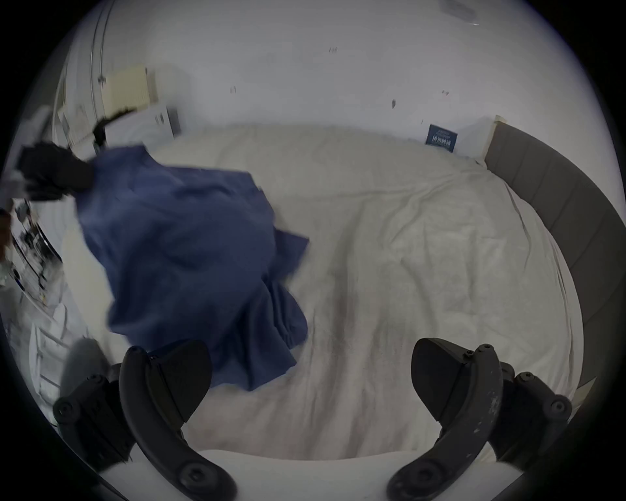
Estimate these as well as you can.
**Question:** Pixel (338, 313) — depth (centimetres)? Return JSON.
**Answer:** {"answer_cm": 18.0}

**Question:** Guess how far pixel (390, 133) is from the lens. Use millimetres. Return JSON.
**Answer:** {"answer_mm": 828}

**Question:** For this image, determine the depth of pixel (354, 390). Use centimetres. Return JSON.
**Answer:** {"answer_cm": 13.0}

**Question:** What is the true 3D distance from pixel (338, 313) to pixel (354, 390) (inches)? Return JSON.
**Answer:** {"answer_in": 3.1}

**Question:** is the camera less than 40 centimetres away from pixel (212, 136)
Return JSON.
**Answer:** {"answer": false}

